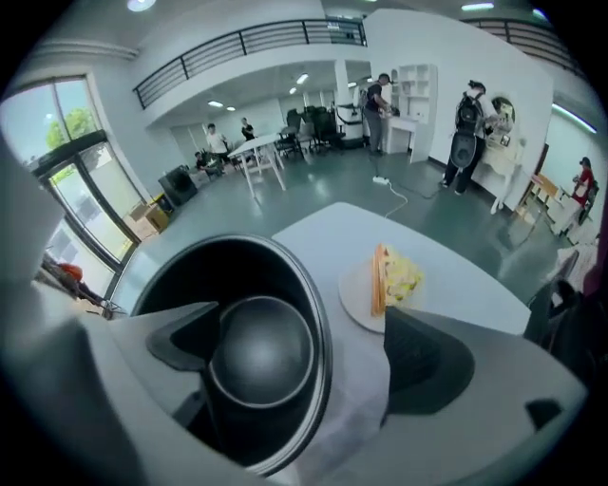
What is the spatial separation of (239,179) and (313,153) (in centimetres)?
187.7

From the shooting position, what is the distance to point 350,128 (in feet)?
8.984

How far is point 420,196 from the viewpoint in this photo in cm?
148.1

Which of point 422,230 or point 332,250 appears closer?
point 332,250

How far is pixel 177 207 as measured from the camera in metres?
2.961

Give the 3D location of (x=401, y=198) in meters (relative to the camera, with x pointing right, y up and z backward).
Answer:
(1.204, 0.487, -1.511)

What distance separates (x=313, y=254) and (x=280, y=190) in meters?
2.032

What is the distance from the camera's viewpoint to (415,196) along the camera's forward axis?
4.910 ft

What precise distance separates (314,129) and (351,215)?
3.356 m

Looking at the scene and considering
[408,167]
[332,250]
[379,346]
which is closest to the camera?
[379,346]

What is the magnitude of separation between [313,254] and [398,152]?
3708 millimetres

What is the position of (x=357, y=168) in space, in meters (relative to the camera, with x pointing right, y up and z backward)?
(0.947, 1.212, -2.233)

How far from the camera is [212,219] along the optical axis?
2029 mm

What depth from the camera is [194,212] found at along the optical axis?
2434mm

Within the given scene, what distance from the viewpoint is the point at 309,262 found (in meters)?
0.290

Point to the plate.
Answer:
[357,294]

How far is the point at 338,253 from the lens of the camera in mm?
290

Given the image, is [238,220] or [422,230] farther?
[238,220]

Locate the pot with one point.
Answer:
(248, 351)
